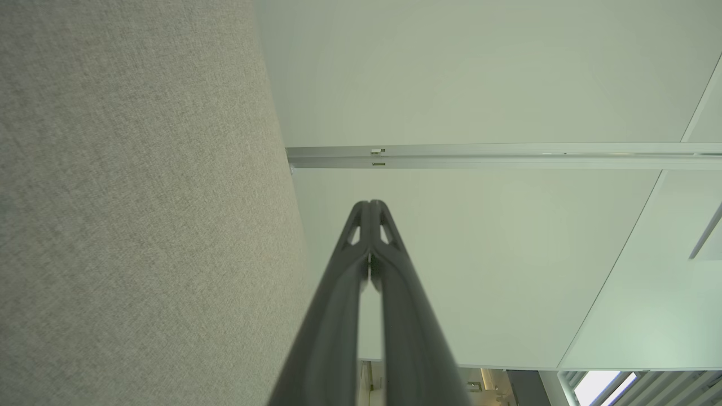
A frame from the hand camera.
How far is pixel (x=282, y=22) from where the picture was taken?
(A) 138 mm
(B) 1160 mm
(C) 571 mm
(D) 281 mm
C
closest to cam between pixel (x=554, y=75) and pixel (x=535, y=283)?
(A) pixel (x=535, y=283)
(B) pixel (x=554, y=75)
B
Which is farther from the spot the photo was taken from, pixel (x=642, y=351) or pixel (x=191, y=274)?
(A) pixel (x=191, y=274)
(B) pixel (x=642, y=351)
B
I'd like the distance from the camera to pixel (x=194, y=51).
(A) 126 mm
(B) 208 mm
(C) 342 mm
B
